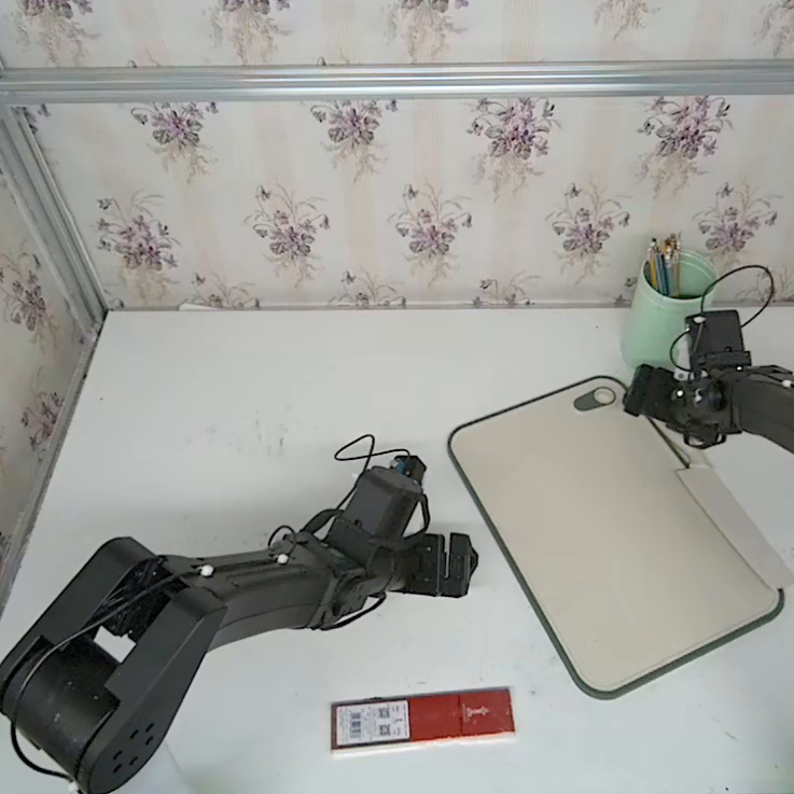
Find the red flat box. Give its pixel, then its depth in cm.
(402, 719), 82.3 cm
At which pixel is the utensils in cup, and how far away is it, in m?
(664, 256), 1.049 m
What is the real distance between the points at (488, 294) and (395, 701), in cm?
65.0
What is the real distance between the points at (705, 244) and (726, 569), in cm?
50.5
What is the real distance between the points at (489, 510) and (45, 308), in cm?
70.0
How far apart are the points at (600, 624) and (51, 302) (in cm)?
88.4
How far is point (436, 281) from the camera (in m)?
1.234
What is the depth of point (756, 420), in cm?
75.5
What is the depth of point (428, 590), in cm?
82.9
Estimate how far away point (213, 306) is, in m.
1.257
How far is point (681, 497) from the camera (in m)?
1.001
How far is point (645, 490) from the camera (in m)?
1.010
